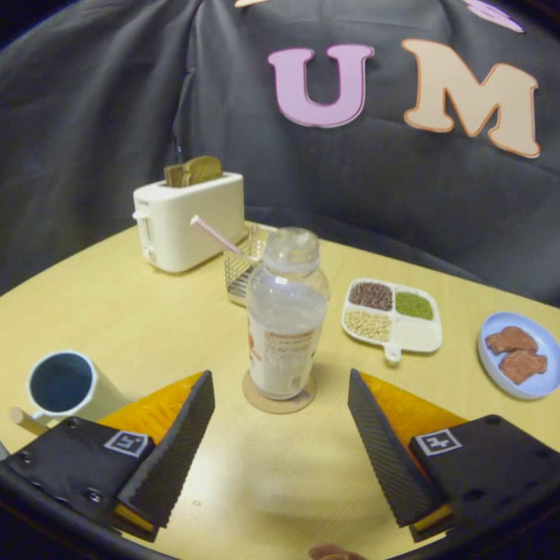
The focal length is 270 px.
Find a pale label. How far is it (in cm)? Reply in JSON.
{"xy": [286, 360], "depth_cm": 20.3}
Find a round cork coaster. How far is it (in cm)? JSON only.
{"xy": [278, 406], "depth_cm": 25.6}
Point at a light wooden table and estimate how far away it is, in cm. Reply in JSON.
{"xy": [127, 313], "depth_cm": 37.5}
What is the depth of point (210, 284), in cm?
44.3
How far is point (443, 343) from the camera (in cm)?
33.9
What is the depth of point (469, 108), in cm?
38.3
